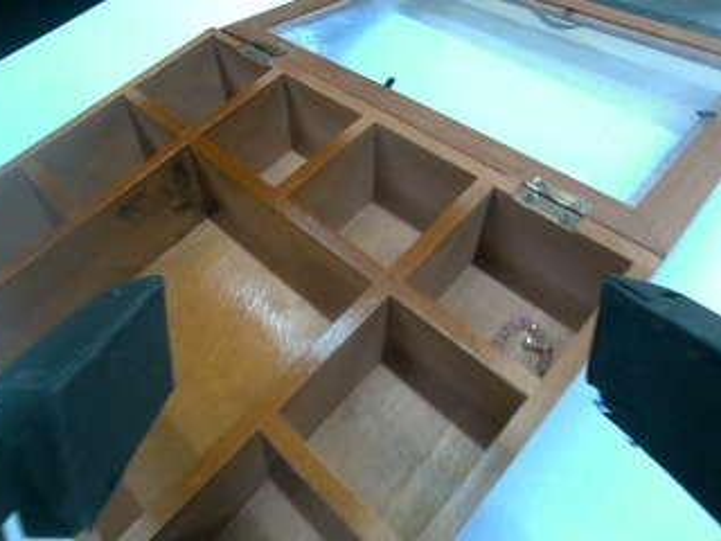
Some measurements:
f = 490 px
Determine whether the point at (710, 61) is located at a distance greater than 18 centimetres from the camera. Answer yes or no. Yes
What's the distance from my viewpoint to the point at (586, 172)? 26.0 centimetres
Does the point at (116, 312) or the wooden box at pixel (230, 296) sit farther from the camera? The wooden box at pixel (230, 296)
